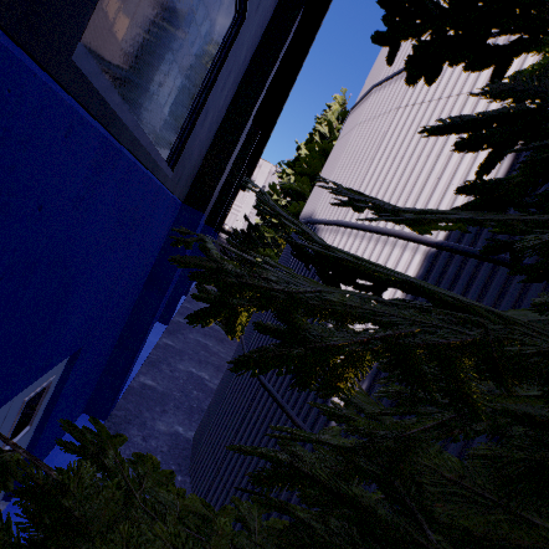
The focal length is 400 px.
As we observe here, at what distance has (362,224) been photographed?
6410 mm

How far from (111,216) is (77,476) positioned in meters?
3.04

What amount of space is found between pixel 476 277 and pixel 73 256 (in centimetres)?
423

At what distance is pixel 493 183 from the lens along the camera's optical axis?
279 centimetres

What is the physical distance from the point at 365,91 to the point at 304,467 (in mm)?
9094

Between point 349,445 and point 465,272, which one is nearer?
point 349,445

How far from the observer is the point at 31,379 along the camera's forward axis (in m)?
4.01

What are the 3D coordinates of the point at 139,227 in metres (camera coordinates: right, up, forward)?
(-1.87, 0.64, 5.61)

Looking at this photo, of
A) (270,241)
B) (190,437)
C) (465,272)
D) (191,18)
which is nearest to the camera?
(191,18)

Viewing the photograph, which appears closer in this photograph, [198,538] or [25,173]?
[198,538]

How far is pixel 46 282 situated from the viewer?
3.22 meters

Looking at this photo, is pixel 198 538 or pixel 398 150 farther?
pixel 398 150

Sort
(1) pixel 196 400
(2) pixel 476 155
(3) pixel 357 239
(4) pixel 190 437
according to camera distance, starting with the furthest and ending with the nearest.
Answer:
(1) pixel 196 400 > (4) pixel 190 437 > (3) pixel 357 239 > (2) pixel 476 155

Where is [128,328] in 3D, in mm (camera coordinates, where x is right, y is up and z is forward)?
(-3135, -1177, 8616)

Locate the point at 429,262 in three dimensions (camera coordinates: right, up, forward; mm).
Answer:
(2003, 146, 5093)

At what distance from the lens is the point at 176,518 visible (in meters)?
1.67

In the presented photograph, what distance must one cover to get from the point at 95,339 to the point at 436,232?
5.25 m

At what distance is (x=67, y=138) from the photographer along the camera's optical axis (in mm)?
2483

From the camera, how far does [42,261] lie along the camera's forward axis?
2961 mm

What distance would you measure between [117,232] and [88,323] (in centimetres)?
148

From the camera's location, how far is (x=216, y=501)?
22.1 feet

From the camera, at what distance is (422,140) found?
5990 mm

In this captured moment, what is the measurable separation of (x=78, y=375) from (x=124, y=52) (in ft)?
16.4
